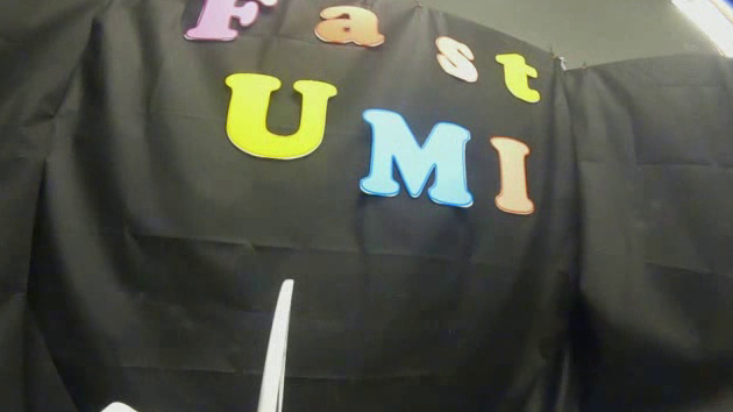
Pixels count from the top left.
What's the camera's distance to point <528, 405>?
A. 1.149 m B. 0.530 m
A

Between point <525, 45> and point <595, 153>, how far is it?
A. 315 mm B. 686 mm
B

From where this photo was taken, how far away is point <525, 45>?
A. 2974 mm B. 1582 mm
B

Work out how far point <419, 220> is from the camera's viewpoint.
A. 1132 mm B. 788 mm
A

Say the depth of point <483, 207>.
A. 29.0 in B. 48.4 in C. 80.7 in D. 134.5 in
B

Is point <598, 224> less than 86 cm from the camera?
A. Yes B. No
B

